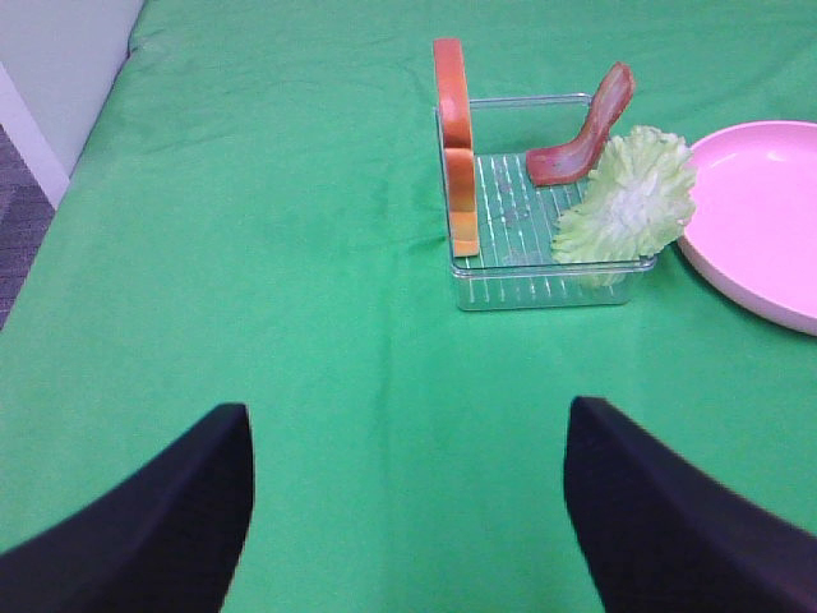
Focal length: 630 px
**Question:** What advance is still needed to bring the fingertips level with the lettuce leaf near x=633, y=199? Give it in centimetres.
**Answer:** 32.7cm

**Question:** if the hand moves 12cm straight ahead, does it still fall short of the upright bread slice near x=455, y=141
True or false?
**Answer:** true

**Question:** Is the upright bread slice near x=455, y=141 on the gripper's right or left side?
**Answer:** right

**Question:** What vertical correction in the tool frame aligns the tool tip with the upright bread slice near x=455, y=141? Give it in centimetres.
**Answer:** up 1.2cm

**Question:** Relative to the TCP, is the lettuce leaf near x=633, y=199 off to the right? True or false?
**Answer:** true

